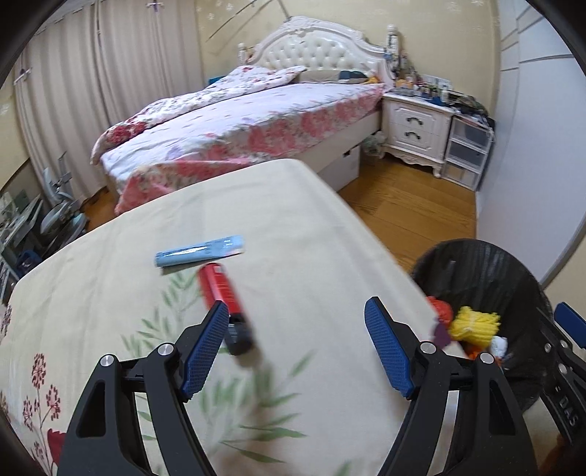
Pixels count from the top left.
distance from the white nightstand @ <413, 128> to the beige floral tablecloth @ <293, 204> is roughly 1574 mm
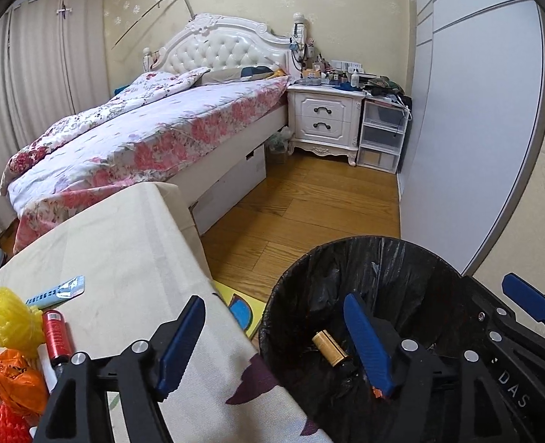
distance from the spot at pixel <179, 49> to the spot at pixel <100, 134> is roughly 1799 mm
